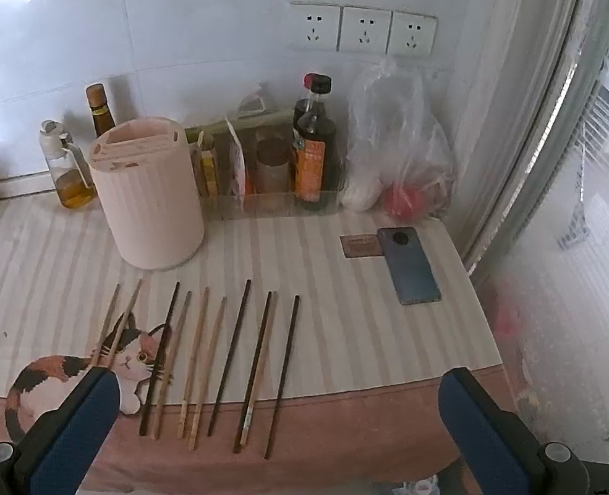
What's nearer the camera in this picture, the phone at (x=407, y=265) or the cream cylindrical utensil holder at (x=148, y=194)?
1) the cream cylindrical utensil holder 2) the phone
1
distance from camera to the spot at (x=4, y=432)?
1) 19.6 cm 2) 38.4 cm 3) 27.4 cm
2
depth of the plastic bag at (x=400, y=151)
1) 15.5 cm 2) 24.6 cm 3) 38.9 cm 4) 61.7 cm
4
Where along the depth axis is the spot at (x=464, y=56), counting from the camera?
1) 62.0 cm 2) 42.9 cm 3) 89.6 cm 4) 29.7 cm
1
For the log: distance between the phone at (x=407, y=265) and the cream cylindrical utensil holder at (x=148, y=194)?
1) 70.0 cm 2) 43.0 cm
2
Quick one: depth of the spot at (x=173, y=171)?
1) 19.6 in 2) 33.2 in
1
